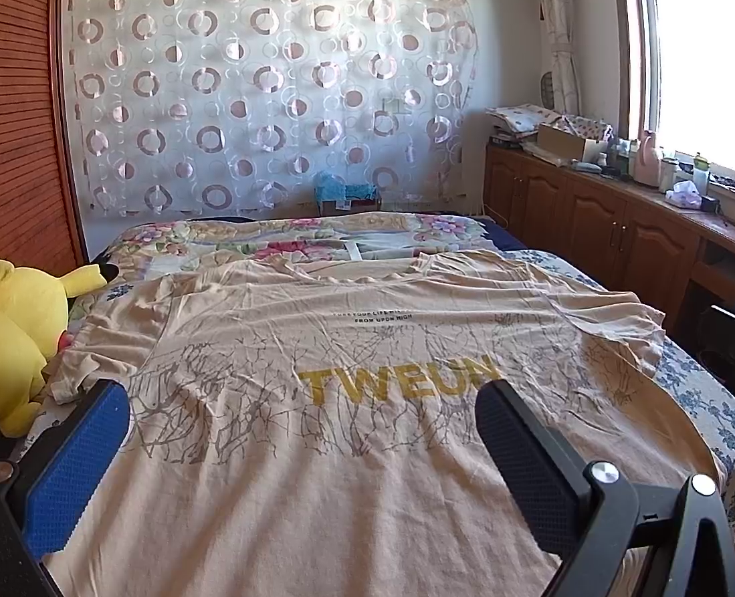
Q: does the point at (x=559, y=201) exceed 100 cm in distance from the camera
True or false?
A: True
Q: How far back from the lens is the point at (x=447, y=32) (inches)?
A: Its depth is about 73.7 in.
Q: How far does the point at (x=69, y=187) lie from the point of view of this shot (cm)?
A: That's 102.4 cm.
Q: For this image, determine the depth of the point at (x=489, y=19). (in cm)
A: Close to 190.2 cm.
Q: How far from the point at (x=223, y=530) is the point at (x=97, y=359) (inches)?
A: My estimate is 7.8 in.
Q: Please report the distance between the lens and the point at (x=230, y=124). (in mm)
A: I'd estimate 1853 mm.
